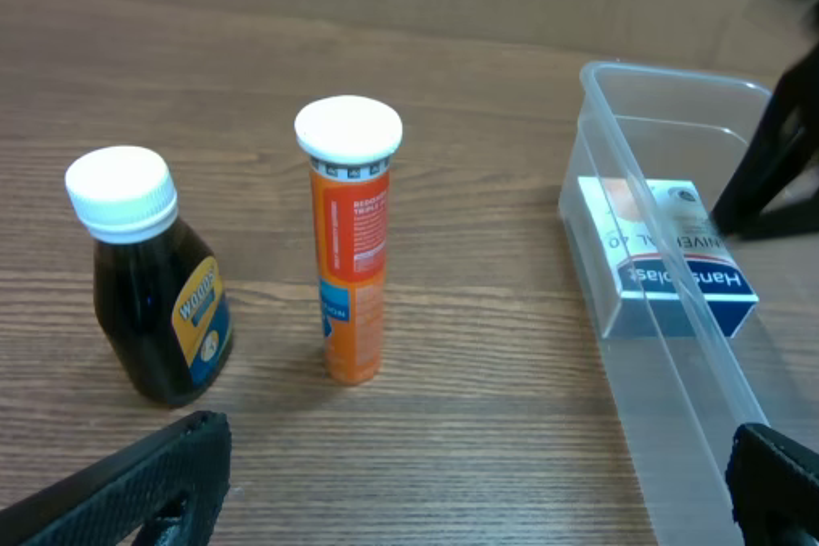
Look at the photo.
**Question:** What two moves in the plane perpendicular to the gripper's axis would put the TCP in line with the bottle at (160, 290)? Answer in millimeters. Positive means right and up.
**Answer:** (-116, -22)

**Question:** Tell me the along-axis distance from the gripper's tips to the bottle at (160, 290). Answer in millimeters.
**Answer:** 94

